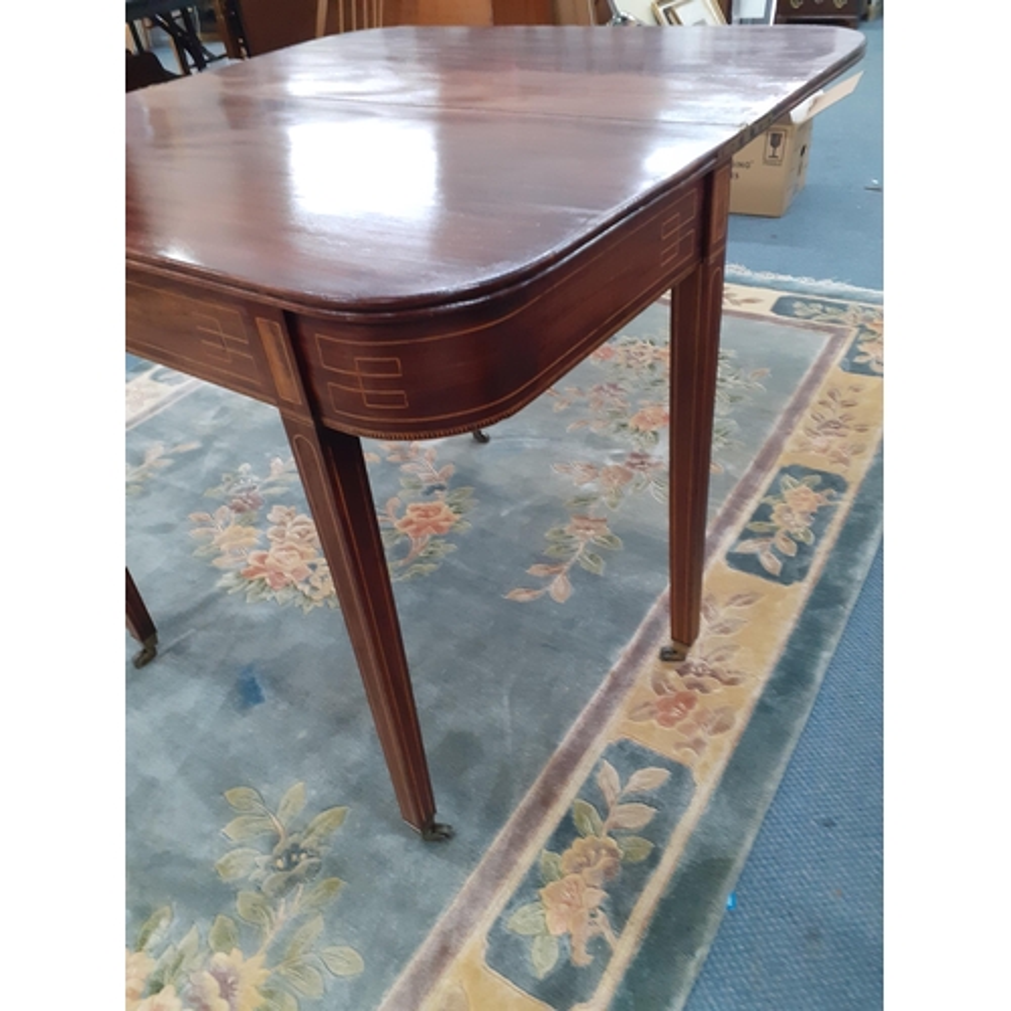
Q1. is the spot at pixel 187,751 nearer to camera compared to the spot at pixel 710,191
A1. no

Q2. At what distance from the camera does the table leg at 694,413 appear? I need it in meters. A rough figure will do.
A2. 1.8 m

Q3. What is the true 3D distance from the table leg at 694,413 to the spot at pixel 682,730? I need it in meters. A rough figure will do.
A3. 0.5 m

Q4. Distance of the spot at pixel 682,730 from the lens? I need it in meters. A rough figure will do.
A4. 1.9 m

